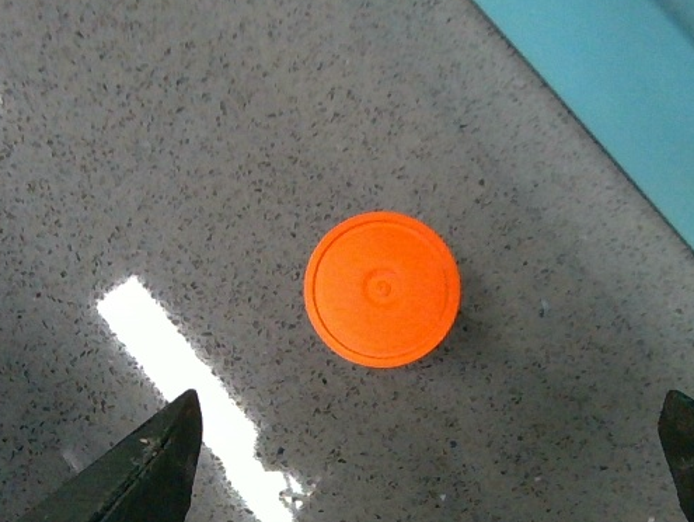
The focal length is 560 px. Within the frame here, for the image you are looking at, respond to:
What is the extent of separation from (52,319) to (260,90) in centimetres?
13.2

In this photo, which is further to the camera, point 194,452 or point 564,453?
point 564,453

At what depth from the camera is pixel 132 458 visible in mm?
79

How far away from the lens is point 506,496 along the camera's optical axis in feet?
0.726

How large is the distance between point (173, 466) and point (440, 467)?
16.1 cm

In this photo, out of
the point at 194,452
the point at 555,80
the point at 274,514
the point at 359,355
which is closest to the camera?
the point at 194,452

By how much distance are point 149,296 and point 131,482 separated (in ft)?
0.562

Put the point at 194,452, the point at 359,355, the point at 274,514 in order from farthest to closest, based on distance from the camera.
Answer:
the point at 274,514 → the point at 359,355 → the point at 194,452

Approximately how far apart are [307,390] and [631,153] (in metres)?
0.168

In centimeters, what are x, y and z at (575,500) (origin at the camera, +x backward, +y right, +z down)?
(-22.1, 9.4, 9.9)

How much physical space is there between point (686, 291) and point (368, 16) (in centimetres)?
19.1

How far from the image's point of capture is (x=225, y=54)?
0.259 m

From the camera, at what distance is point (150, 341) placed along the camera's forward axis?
233 millimetres

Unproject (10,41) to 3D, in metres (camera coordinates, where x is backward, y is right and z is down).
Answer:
(-0.260, -0.151, -0.099)

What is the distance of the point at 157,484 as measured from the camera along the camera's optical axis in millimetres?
82

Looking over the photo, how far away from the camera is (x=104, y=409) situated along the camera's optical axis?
228 millimetres

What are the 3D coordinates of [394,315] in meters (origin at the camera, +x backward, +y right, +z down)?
(-0.158, 0.014, 0.015)

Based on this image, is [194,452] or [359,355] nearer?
[194,452]

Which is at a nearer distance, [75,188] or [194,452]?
[194,452]

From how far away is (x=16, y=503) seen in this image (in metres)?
0.220

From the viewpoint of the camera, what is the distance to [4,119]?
25.2 cm

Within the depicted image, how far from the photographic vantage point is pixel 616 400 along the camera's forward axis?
229 mm

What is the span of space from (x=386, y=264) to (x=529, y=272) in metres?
0.104
